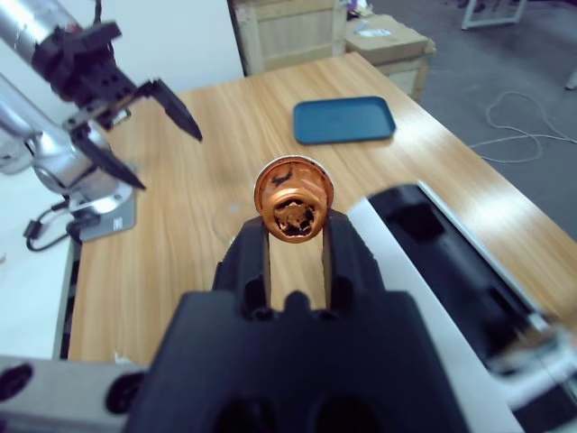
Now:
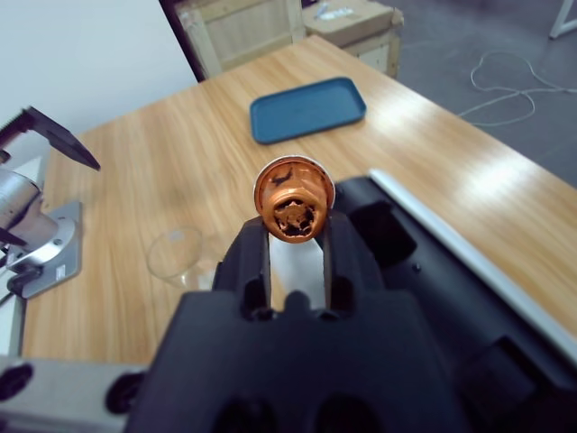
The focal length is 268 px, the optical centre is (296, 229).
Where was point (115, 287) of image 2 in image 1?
[167, 243]
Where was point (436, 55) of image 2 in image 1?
[458, 85]
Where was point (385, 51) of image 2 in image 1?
[413, 76]
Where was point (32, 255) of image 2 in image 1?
[93, 205]
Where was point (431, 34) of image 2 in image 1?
[456, 64]
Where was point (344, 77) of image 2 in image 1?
[379, 97]
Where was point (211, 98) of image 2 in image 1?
[257, 94]
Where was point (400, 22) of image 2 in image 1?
[432, 51]
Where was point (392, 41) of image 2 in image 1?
[421, 68]
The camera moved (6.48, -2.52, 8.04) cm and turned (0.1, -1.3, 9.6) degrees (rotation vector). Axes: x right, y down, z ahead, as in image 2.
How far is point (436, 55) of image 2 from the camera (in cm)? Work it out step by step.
Match in image 1: (458, 85)
Lens distortion: small
With the camera's turn undone = (458, 85) rotated by (-0.1, 1.3, -9.6) degrees = (439, 58)
Shift in x = 439 - 436 = 3 px, too small to triangulate
Depth ≈ 204.1 cm
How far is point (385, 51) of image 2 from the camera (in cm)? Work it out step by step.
Match in image 1: (413, 76)
Lens distortion: small
With the camera's turn undone = (413, 76) rotated by (-0.1, 1.3, -9.6) degrees = (393, 57)
Shift in x = 393 - 385 = 8 px, too small to triangulate
Depth ≈ 120.2 cm
